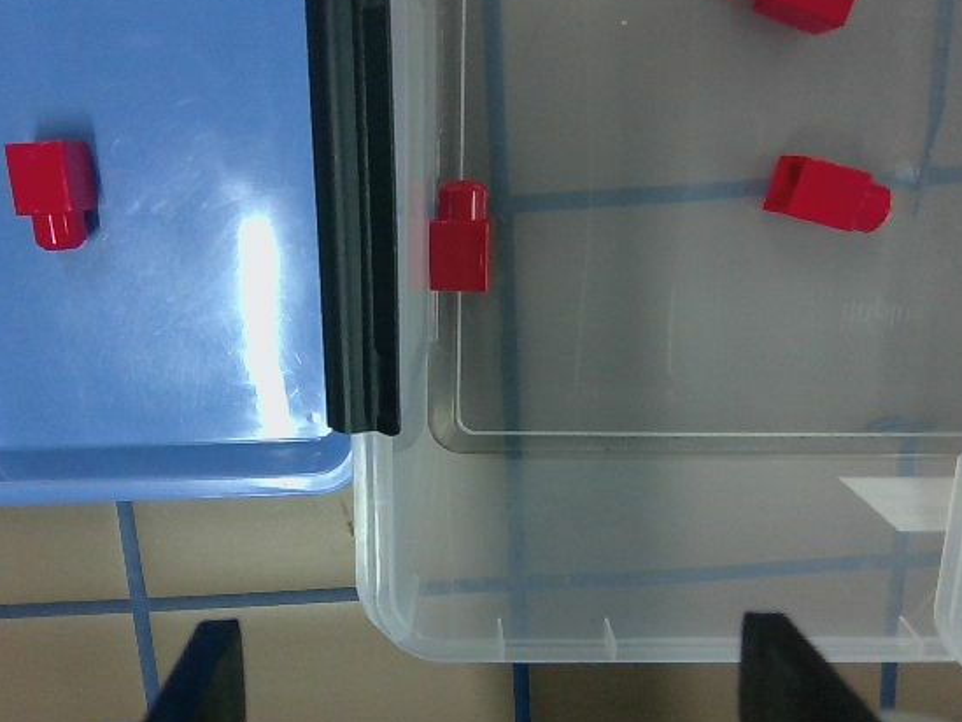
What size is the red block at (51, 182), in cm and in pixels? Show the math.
True size ~ 5.8 cm
Edge pixels: (47, 140), (59, 249)
Size in pixels = sqrt((59 - 47)**2 + (249 - 140)**2) = 110 px
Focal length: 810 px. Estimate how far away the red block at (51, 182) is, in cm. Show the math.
Depth = focal length * true size / size in pixels = 810 * 5.8 / 110 = 42.7 cm
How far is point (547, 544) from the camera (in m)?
0.504
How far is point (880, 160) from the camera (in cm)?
45.0
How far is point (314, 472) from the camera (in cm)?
47.5
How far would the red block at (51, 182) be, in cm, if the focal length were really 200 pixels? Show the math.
Depth = focal length * true size / size in pixels = 200 * 5.8 / 110 = 10.5 cm
